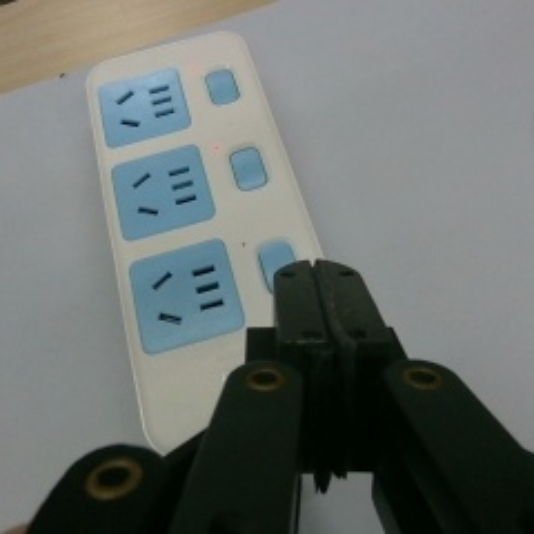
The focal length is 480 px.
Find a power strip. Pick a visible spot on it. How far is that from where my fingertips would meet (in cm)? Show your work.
Where the fingertips would meet: pixel (314, 299), depth ~ 11.4 cm
Power strip: pixel (210, 225), depth ~ 17.0 cm
Forward = object depth - fingertip depth = 17.0 - 11.4 = 5.6 cm
Right of the fingertips ~ -3.2 cm
Down from the fingertips ~ -2.2 cm
Straight-line distance = sqrt(forward**2 + right**2 + down**2) = sqrt(5.6**2 + (-3.2)**2 + (-2.2)**2) = 6.8 cm
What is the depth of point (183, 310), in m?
0.158
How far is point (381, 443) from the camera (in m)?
0.075
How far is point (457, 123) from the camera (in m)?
0.216
